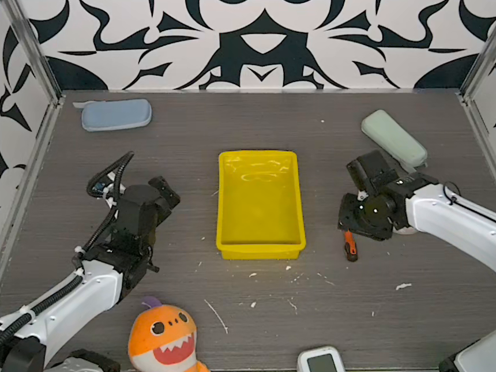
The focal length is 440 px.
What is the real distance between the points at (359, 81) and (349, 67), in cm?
6.7
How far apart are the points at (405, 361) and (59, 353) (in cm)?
61.7
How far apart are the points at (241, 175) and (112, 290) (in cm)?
52.2
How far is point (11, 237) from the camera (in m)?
1.010
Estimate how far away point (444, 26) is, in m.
1.129
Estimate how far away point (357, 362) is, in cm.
79.7
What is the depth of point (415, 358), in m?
0.807
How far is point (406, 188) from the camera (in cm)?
65.3
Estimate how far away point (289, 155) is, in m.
1.013
